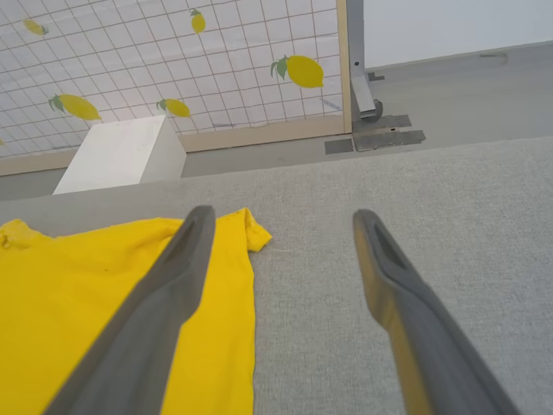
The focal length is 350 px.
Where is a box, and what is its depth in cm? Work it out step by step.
Pixel: (119, 154)
Endpoints: (72, 159), (181, 145)
Span in the image = √((181 − 72)² + (159 − 145)²) = 110 px
Real span ≈ 26.9 cm
Depth = focal length × real span / span in the image = 350 × 26.9 / 110 = 85.6 cm
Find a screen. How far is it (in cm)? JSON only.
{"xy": [98, 36], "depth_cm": 76.4}
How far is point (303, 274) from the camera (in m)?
0.30
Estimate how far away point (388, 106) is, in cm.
96.4
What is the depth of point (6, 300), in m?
0.34
